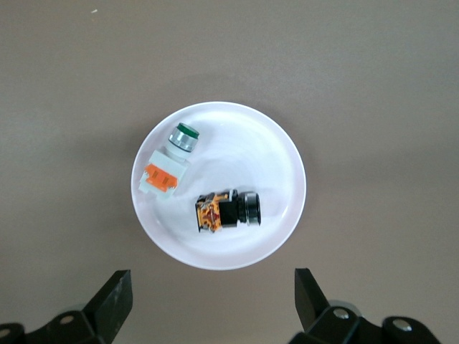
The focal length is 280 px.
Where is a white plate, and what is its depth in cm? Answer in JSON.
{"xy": [244, 153], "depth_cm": 29.8}
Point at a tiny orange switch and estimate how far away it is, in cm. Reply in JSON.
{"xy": [163, 180], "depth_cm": 27.8}
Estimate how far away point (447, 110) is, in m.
0.289
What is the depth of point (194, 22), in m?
0.272
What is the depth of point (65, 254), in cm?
33.0
